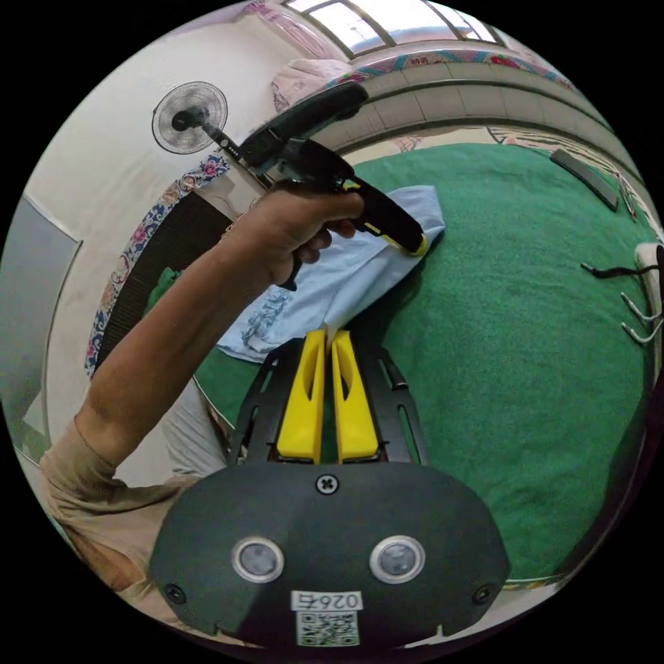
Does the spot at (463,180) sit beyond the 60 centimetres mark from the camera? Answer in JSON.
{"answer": false}
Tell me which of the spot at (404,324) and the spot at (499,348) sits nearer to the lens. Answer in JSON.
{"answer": "spot at (499,348)"}
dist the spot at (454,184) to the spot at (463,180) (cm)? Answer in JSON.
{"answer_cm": 2.6}
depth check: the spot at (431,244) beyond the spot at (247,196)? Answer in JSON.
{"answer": false}
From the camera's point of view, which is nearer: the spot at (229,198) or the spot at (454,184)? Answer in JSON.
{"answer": "spot at (454,184)"}
